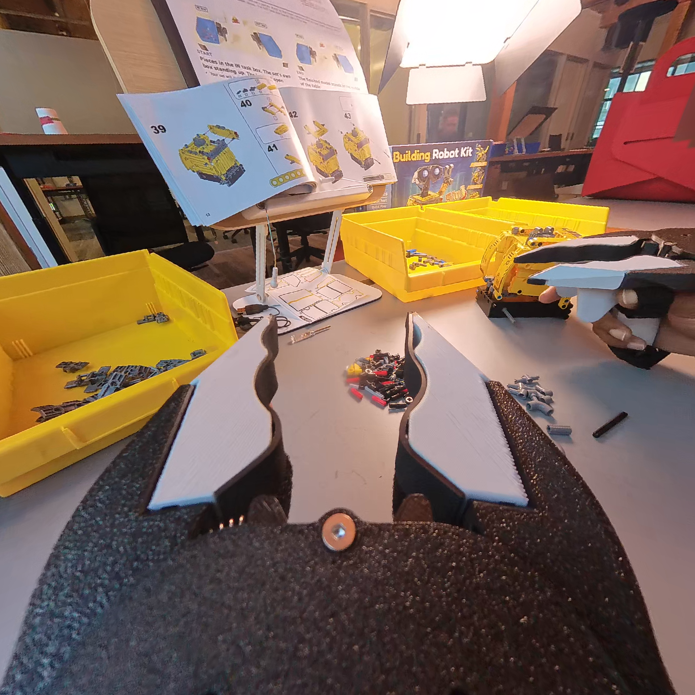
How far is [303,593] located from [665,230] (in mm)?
409

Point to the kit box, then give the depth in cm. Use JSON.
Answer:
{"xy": [438, 173], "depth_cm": 67.7}

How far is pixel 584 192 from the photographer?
2.932 feet

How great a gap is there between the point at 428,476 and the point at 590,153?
15.755 ft

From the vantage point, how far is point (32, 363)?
376 mm

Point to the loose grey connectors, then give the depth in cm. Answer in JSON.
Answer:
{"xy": [532, 395], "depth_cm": 27.8}

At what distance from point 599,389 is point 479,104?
707mm

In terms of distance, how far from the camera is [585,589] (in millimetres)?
49

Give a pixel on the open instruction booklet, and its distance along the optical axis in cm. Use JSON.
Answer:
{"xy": [259, 146], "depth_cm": 32.0}

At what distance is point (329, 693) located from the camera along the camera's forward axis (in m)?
0.036

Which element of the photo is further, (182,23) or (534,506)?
(182,23)

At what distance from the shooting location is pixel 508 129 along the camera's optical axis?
3.648 metres

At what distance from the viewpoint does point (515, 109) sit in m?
3.884

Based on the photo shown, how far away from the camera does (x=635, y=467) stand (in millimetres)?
217

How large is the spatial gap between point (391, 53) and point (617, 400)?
665 mm

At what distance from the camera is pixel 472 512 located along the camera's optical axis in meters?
0.061

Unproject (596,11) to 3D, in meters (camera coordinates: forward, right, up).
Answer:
(4.164, 3.559, 4.799)

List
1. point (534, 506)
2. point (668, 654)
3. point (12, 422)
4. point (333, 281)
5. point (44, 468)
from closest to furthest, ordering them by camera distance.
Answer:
1. point (534, 506)
2. point (668, 654)
3. point (44, 468)
4. point (12, 422)
5. point (333, 281)

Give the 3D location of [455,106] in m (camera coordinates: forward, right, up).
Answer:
(0.658, 0.243, 0.544)

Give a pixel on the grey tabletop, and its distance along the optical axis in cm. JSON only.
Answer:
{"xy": [338, 432], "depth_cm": 25.9}

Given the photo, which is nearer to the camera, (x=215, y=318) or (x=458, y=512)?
(x=458, y=512)
